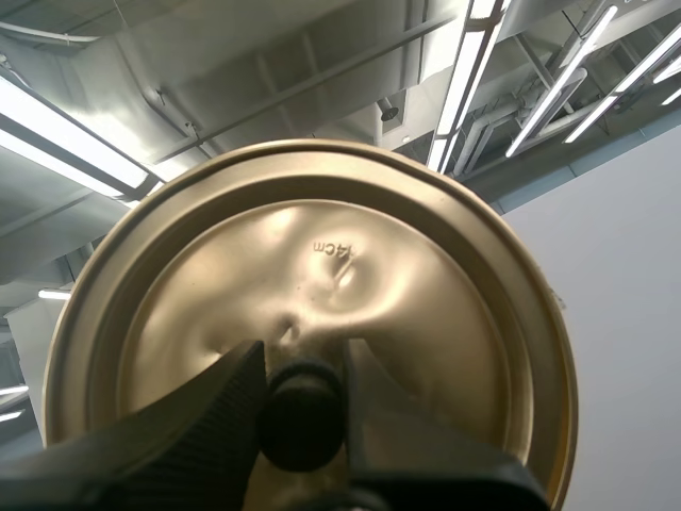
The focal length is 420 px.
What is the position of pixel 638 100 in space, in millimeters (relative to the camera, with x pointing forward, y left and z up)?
(3931, -2807, 1425)

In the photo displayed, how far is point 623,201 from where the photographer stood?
0.385 metres

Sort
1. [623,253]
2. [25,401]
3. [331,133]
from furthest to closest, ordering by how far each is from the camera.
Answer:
[25,401]
[331,133]
[623,253]

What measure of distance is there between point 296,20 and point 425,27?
1.807 ft

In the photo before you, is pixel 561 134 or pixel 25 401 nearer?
pixel 25 401

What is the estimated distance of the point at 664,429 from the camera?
1.055 ft

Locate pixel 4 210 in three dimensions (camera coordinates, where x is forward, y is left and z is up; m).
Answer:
(1.716, 1.421, 0.164)

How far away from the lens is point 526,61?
2.628 m

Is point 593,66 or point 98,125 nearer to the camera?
point 98,125

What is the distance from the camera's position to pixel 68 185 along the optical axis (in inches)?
68.19

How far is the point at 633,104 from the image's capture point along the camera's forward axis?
3954mm

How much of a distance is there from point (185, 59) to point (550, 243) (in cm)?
136.0

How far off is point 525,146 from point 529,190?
0.422 metres

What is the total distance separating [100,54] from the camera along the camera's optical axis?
50.83 inches

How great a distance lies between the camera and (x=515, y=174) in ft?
13.440

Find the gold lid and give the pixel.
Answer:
(320, 267)

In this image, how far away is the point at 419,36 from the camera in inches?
65.56

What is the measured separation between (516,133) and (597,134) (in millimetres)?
938
